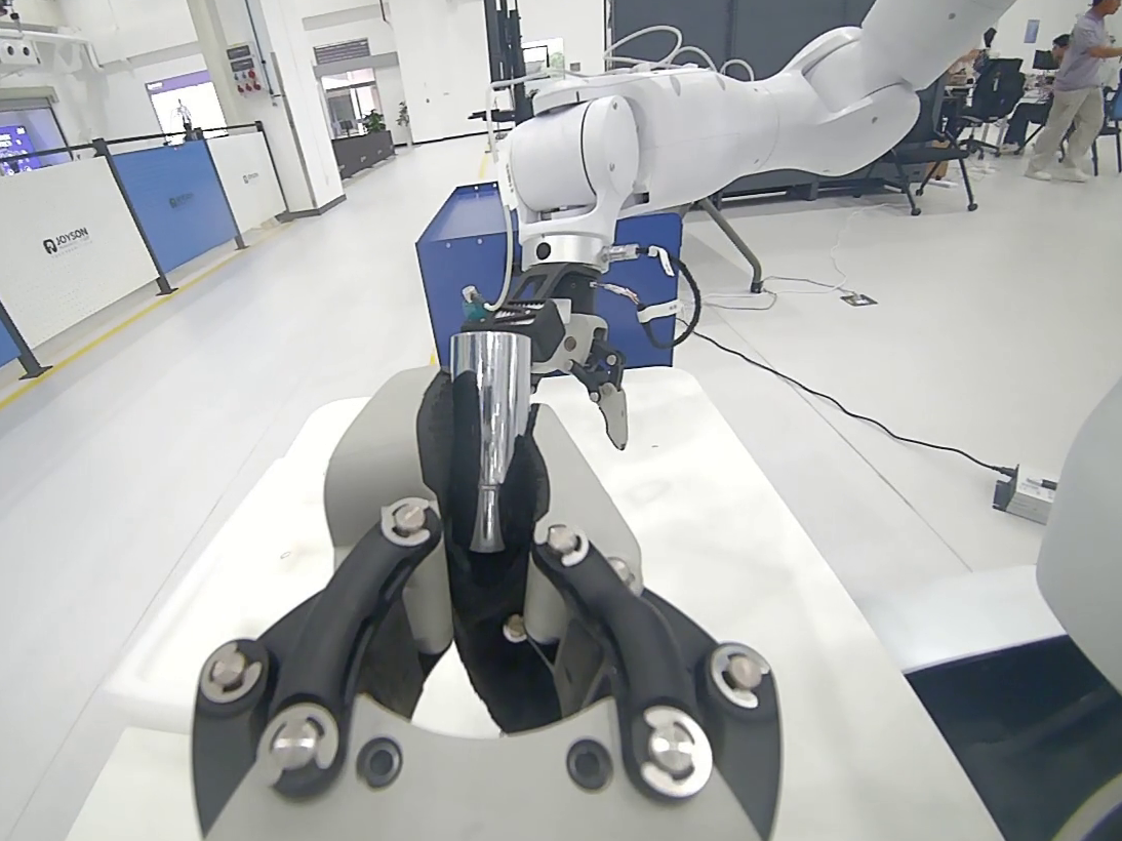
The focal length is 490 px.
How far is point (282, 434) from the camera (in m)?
1.918
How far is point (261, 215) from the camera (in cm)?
515.7
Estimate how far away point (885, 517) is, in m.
1.245
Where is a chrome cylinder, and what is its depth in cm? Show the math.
Location: (489, 362)
Edges: (491, 331), (491, 552)
Size in pixels = 552 - 331 = 221 px
True size ~ 5.0 cm
Distance from the camera = focal length * true size / size in pixels = 490 * 5.0 / 221 = 11.1 cm
